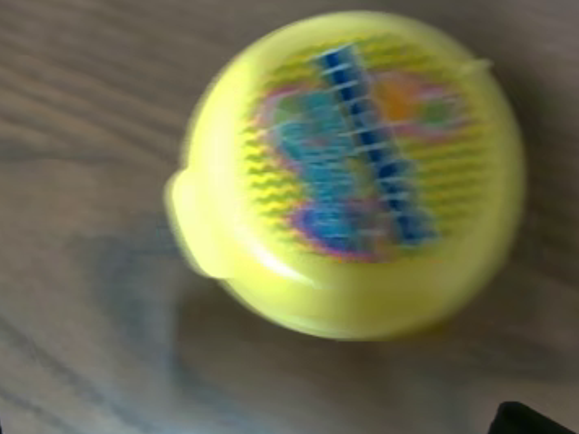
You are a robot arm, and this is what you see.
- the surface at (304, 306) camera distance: 8.3 centimeters.
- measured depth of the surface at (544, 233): 17.8 centimeters.
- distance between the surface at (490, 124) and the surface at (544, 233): 10.7 centimeters.
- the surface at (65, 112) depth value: 18.1 centimeters.
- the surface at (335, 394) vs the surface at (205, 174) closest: The surface at (205, 174).
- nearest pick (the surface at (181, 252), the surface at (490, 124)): The surface at (490, 124).
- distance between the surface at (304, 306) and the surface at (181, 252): 9.7 centimeters.
